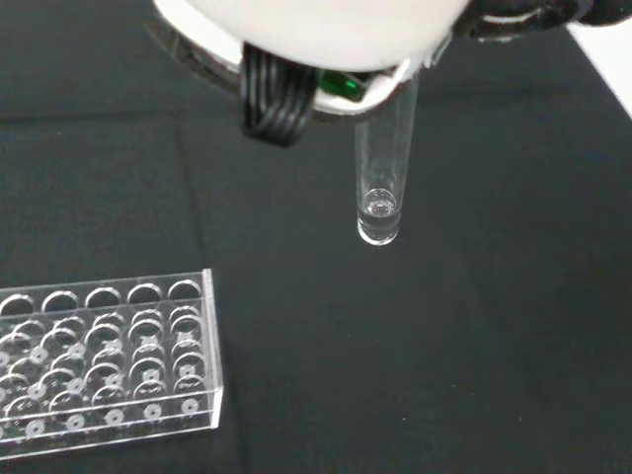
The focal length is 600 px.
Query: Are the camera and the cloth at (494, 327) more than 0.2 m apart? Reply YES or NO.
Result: YES
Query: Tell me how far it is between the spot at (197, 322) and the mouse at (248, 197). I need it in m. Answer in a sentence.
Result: I can't answer that: there isn't a mouse in the photo.
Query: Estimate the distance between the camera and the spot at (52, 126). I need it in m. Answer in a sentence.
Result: Relative to the camera, the spot at (52, 126) sits at a depth of 0.529 m.
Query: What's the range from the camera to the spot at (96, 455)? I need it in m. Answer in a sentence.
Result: Seen from the camera, the spot at (96, 455) lies at a depth of 0.387 m.
